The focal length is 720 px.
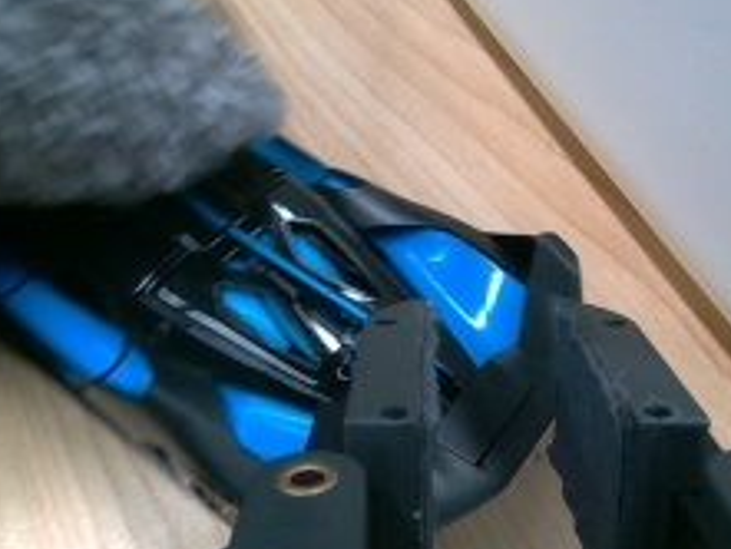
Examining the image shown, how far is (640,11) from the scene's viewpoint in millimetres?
158

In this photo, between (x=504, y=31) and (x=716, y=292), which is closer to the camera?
(x=716, y=292)

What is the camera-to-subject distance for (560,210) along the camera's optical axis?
0.174 meters

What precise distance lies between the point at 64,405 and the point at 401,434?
0.326 ft

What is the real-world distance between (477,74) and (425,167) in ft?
0.129

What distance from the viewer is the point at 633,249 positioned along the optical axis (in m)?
0.166

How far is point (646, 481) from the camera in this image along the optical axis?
69 mm

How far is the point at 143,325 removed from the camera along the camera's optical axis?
0.104 m

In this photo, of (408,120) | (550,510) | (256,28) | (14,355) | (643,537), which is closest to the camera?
(643,537)

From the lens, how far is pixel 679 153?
0.512 ft

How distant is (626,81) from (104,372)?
0.131 m

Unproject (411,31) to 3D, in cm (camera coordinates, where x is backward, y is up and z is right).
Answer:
(-21.5, 7.1, 1.4)

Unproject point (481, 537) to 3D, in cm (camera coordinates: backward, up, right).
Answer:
(-12.8, -4.8, 2.1)

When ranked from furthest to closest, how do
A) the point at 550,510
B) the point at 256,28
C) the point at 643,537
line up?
the point at 256,28, the point at 550,510, the point at 643,537

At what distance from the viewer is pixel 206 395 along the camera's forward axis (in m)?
0.099

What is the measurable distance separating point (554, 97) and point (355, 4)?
0.070m

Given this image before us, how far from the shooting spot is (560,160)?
183mm

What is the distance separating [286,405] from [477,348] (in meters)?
0.030

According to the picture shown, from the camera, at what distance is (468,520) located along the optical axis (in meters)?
0.130

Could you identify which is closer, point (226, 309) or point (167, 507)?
point (226, 309)

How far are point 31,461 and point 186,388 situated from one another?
0.191ft

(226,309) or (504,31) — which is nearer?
(226,309)

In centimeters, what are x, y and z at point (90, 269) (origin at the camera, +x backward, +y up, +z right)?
(-11.1, 0.1, -4.0)
